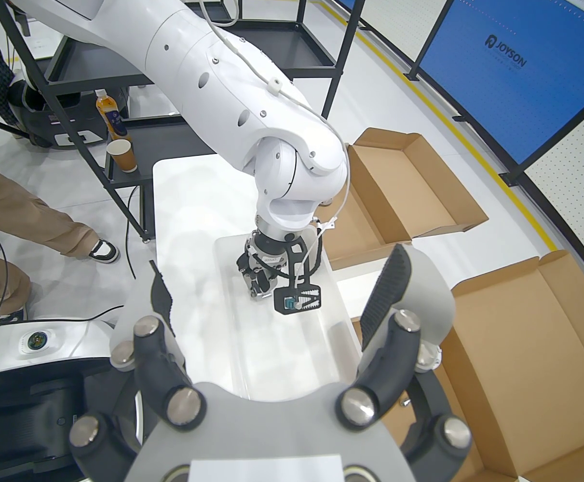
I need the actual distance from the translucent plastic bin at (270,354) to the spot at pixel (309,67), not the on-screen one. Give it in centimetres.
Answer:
77.0 cm.
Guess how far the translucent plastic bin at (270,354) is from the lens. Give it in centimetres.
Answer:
41.1 cm.
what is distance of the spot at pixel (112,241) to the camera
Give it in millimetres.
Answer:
1010 mm.
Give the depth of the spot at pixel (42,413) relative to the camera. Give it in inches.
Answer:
19.7 in.
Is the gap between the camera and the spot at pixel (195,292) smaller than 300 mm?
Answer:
No.
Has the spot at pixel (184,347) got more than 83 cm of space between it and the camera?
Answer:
No.
